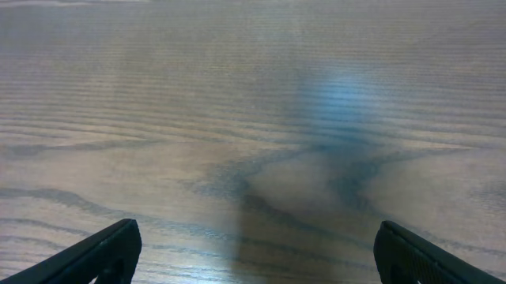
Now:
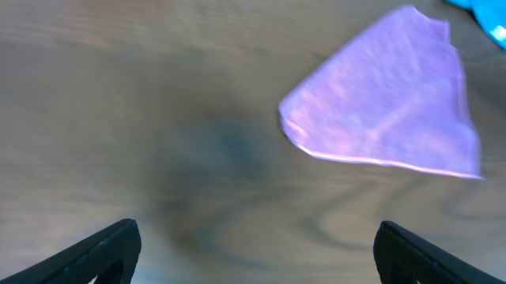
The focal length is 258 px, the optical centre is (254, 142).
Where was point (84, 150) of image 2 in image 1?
[235, 91]
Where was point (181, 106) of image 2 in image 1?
[330, 50]
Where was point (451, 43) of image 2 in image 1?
out of view
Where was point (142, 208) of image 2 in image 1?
[288, 151]
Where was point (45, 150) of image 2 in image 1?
[203, 90]
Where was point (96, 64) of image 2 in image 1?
[247, 17]
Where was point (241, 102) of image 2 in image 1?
[403, 46]
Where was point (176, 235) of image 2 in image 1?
[325, 185]
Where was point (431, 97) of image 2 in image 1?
out of view
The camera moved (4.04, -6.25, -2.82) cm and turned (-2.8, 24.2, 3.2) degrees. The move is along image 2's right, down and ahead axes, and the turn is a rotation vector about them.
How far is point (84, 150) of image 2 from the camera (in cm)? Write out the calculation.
Match in image 1: (235, 91)
Lens distortion: small
Corrected for the turn = (235, 91) rotated by (2.8, -24.2, -3.2) degrees = (110, 74)
Parallax in y = 74 - 150 = -76 px
Pixels from centre = 74 - 142 = -68 px
Depth = (focal length * move down - pixels from centre * move ahead) / parallax = (258 * (-6.25) - (-68) * (-2.82)) / (-76) = (-1612.5 - 191.76) / (-76) = -1804.26 / (-76) = 23.7 cm
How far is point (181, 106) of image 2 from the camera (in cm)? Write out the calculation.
Match in image 1: (330, 50)
Lens distortion: small
Corrected for the turn = (330, 50) rotated by (2.8, -24.2, -3.2) degrees = (214, 37)
Parallax in y = 37 - 106 = -69 px
Pixels from centre = 37 - 142 = -105 px
Depth = (focal length * move down - pixels from centre * move ahead) / parallax = (258 * (-6.25) - (-105) * (-2.82)) / (-69) = (-1612.5 - 296.1) / (-69) = -1908.6 / (-69) = 27.7 cm
